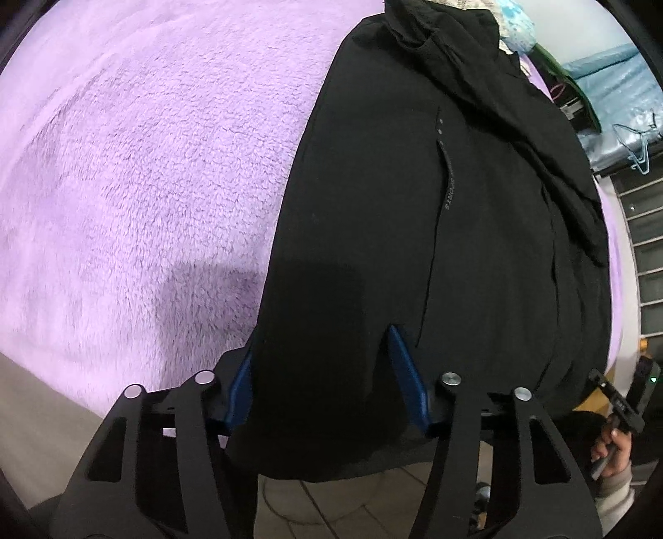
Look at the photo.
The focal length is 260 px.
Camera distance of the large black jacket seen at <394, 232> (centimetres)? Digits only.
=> 11.9
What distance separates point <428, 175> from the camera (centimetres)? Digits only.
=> 13.8
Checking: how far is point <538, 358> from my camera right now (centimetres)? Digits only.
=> 15.5
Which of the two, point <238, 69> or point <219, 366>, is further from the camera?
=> point <238, 69>
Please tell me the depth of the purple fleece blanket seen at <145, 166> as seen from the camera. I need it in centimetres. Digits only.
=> 9.2
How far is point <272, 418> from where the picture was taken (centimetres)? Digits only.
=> 9.0
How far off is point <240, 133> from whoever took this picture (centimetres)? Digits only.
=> 11.1
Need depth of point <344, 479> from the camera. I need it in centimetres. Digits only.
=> 10.2
